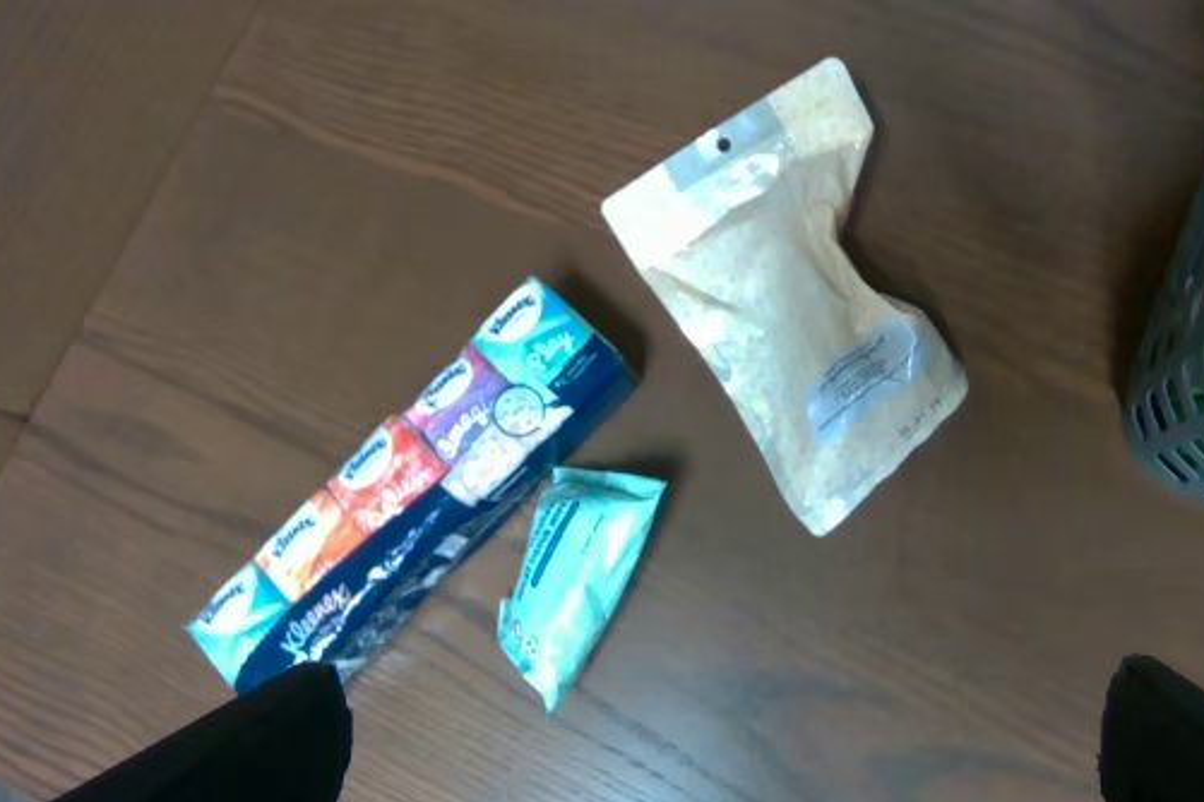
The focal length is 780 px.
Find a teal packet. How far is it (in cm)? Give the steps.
Position in the image: (594, 515)
Endpoints: (527, 681), (610, 473)
Span in pixels = √((610 - 527)² + (681 - 473)²) = 224 px
True span ≈ 11.4 cm
Depth = focal length × true span / span in pixels = 780 × 11.4 / 224 = 39.7 cm
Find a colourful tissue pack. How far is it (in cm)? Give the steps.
Position in the image: (316, 603)
Endpoints: (234, 685), (587, 324)
Span in pixels = √((587 - 234)² + (685 - 324)²) = 505 px
True span ≈ 26.2 cm
Depth = focal length × true span / span in pixels = 780 × 26.2 / 505 = 40.5 cm
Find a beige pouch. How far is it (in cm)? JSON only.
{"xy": [839, 373], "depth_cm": 39.6}
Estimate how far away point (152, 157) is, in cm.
53.1
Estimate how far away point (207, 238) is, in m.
0.528
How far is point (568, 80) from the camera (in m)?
0.512
